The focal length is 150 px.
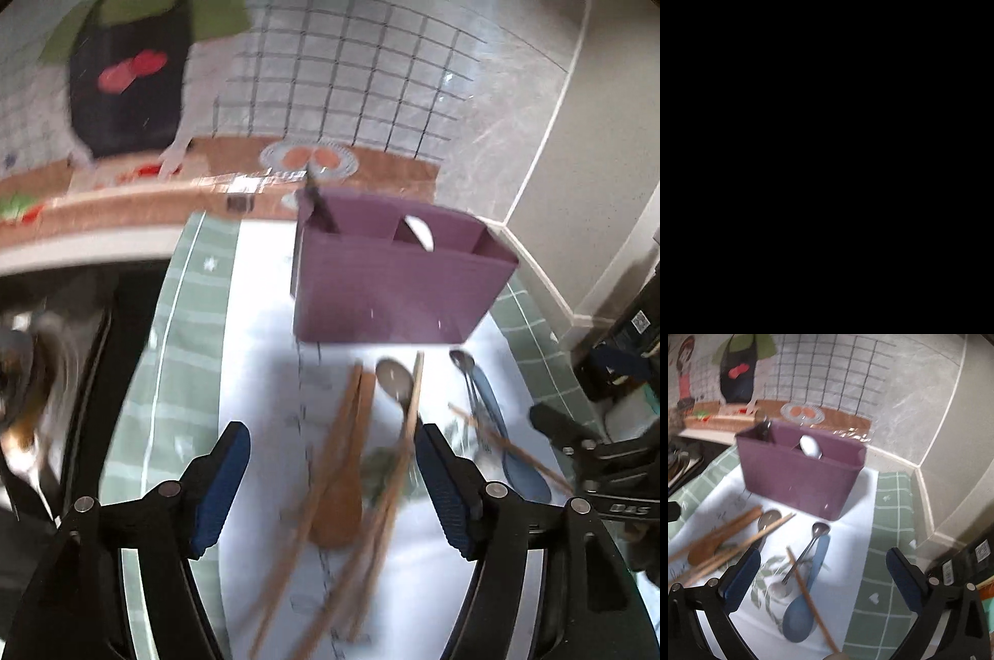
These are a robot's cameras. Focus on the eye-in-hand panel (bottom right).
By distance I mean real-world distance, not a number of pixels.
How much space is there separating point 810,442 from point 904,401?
223mm

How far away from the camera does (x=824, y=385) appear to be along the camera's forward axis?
27.6 cm

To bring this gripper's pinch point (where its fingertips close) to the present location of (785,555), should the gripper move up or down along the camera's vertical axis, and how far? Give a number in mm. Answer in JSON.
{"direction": "down", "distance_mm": 36}

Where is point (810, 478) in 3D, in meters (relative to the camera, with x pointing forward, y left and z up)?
(0.195, 0.026, 0.023)

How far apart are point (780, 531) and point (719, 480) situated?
17.5cm

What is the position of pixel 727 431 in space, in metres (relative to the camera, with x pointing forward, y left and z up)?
(0.402, 0.344, 0.227)

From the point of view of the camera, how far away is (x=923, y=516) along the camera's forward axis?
9.05 inches

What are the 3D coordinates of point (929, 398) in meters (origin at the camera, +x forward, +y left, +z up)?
(0.225, -0.209, 0.207)

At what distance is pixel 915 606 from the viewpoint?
5.6cm

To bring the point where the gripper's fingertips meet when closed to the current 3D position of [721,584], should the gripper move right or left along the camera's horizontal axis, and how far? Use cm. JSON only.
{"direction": "left", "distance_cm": 5.1}

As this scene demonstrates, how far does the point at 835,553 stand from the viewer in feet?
0.677

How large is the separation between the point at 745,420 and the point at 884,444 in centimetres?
39.3

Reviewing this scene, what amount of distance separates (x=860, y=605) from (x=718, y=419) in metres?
0.635

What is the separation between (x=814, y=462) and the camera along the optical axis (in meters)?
0.177

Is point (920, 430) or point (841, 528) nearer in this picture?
point (841, 528)

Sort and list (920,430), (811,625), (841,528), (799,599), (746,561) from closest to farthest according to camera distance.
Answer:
(746,561) → (811,625) → (799,599) → (841,528) → (920,430)

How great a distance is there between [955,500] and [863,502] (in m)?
0.167

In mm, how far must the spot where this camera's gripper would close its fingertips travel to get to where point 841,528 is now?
113

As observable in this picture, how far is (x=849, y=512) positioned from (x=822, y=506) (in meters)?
0.062

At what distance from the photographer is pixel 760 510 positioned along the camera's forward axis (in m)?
0.228

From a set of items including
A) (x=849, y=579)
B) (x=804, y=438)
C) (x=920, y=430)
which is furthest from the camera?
(x=920, y=430)

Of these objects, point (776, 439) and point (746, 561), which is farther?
point (776, 439)

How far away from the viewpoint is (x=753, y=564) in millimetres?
84

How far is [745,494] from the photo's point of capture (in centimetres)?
24.6

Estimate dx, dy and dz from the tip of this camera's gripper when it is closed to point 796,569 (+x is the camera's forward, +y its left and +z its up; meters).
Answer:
(0.052, 0.039, -0.051)

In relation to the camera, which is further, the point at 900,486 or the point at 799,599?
the point at 900,486

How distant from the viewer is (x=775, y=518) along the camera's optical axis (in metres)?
0.227
